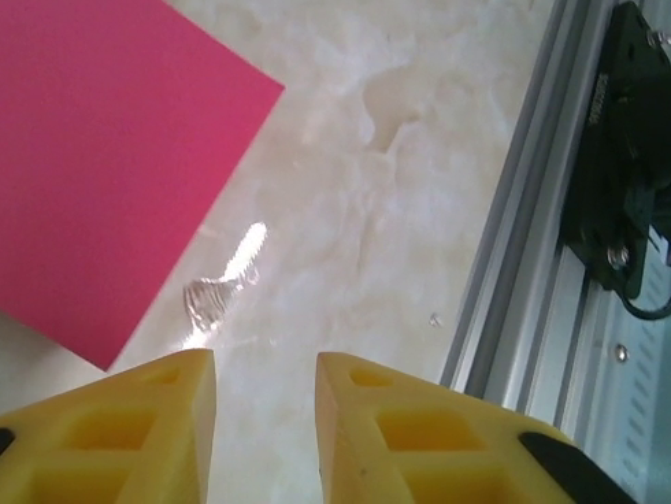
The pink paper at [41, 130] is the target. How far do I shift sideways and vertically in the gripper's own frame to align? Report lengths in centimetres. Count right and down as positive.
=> (-5.8, -2.3)
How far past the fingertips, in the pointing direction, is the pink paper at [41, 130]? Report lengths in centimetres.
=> 6.0
